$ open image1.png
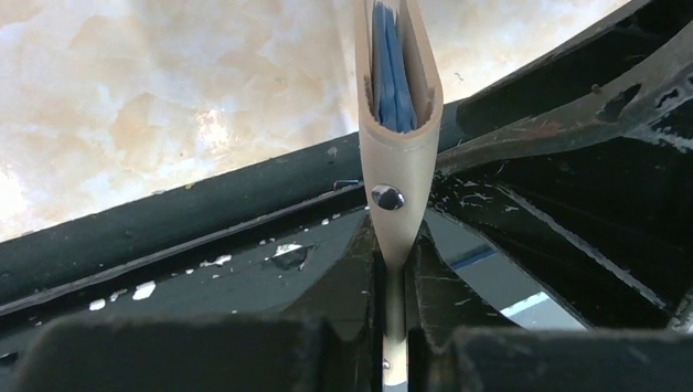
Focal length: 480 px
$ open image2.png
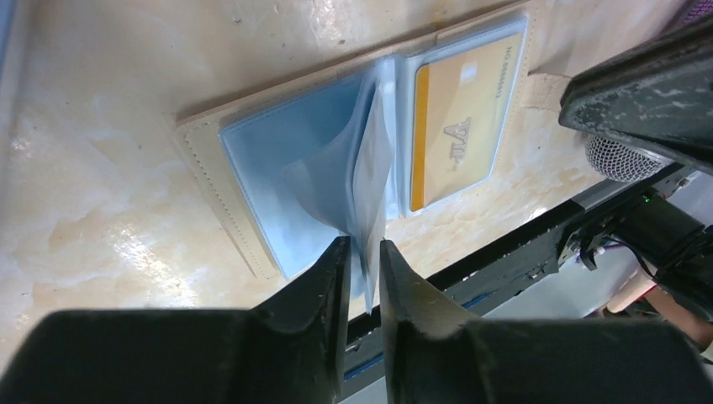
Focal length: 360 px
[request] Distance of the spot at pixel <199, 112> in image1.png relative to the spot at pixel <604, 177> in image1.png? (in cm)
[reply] Around 14.5 cm.
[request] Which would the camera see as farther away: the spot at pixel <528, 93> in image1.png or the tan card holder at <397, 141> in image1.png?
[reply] The spot at pixel <528, 93> in image1.png.
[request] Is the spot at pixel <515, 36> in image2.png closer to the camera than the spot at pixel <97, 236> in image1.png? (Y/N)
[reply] Y.
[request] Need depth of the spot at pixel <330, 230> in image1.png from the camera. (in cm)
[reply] Around 23.4 cm.
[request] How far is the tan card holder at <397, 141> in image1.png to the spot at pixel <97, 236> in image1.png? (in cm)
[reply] Around 16.7 cm.
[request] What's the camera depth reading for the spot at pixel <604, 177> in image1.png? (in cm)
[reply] Around 9.9 cm.
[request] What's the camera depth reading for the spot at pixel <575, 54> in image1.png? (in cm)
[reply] Around 12.4 cm.
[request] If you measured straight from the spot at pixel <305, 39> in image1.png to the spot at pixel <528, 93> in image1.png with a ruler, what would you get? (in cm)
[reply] Around 8.8 cm.
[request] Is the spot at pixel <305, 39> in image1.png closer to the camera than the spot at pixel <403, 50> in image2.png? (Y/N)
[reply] N.
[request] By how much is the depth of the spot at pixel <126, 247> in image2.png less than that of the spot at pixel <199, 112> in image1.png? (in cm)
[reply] 4.6 cm.
